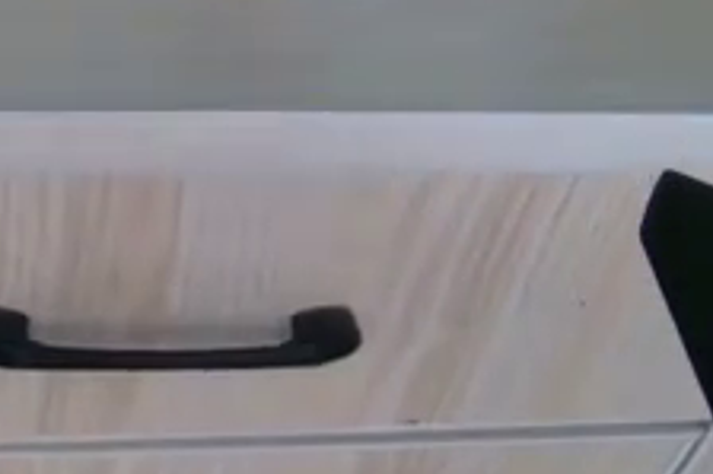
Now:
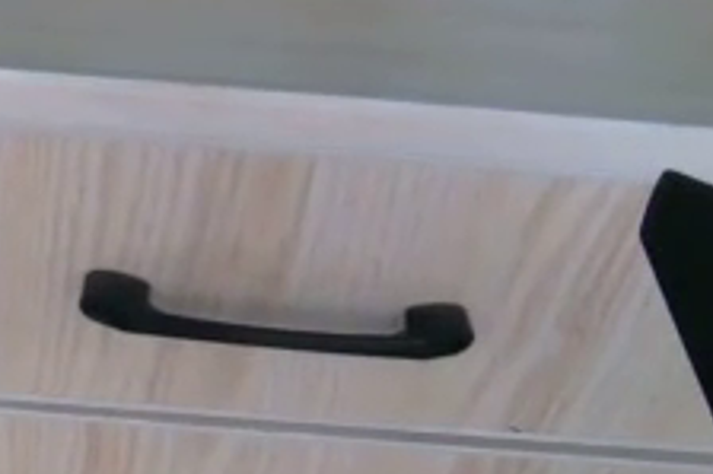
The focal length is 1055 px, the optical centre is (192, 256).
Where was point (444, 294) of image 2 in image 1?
[327, 298]
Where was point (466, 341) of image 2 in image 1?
[354, 343]
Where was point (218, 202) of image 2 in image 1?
[89, 227]
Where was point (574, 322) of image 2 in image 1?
[459, 313]
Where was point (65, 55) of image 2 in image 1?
out of view
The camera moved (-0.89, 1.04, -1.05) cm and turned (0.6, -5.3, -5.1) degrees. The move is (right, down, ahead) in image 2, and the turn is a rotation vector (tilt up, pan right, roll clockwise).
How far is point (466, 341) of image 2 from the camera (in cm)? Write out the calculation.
Match in image 1: (354, 343)
Lens distortion: small
With the camera's turn undone = (354, 343) rotated by (-0.6, 5.3, 5.1) degrees = (447, 375)
Disparity in y = 375 - 341 = 34 px
Pixels from centre = 375 - 256 = 119 px
Depth = (focal length * move down - pixels from centre * move ahead) / disparity = (1055 * 1.04 - 119 * (-1.05)) / 34 = (1097.2 - (-124.95)) / 34 = 1222.15 / 34 = 35.9 cm
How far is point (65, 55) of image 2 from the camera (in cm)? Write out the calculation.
Match in image 1: out of view, so can't triangulate
Depth ~ 29.9 cm
